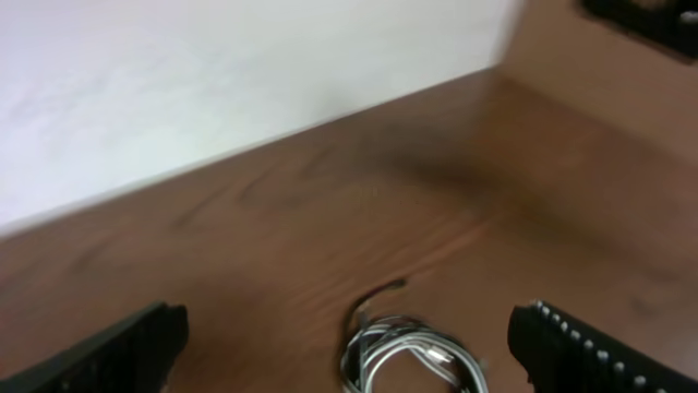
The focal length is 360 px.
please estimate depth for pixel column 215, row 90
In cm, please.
about 50.4 cm
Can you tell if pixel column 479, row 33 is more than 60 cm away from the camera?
yes
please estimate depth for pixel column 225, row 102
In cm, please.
about 52.4 cm
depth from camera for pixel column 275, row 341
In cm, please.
about 37.4 cm
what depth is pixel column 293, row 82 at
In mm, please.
about 586 mm
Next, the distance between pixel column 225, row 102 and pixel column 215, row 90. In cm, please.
about 2.4 cm
